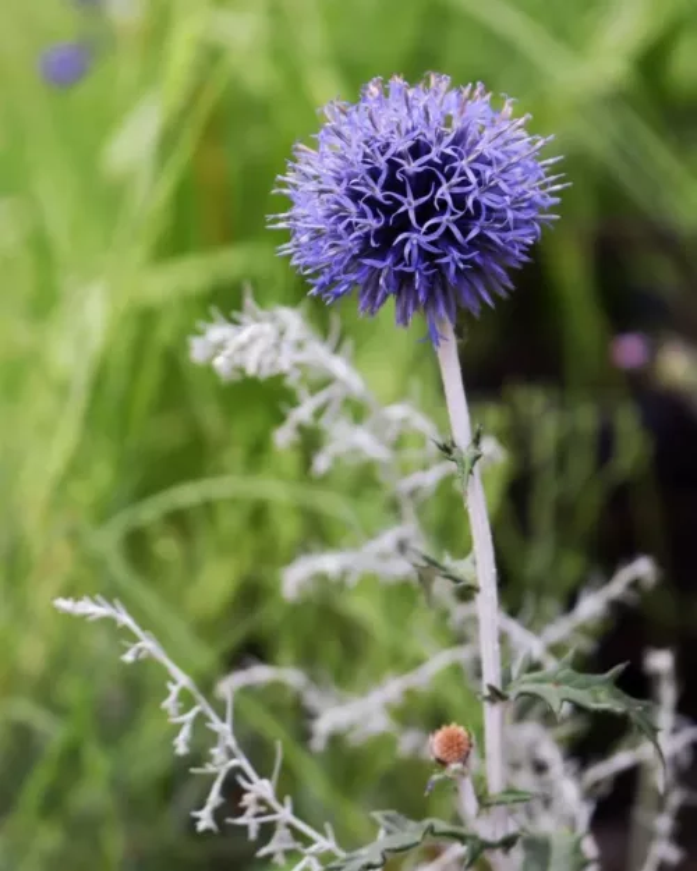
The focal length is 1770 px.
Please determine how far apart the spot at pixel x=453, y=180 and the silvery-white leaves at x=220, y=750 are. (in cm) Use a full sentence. The vector from the spot at pixel x=453, y=180 to the silvery-white leaves at x=220, y=750 has a length of 9 centimeters.
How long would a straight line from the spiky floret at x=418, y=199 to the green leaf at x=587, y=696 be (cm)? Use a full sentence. A string stretched from the spiky floret at x=418, y=199 to the green leaf at x=587, y=696 would measure 8 centimeters.
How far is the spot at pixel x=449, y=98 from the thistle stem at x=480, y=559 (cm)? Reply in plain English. Straight-line distance, the spot at pixel x=449, y=98 to the thistle stem at x=480, y=559: 7 centimeters.
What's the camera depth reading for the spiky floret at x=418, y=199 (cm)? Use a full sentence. The range from the camera to the spiky floret at x=418, y=199 is 25 centimeters.
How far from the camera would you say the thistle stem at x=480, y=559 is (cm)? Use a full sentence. The camera is separated from the thistle stem at x=480, y=559 by 26 centimeters.
